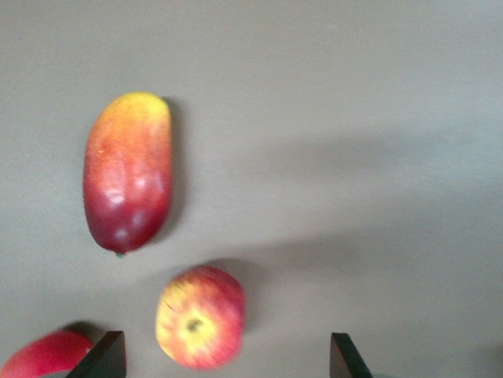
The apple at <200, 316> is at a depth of 23.9 centimeters.
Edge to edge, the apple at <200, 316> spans 6.2 centimeters.
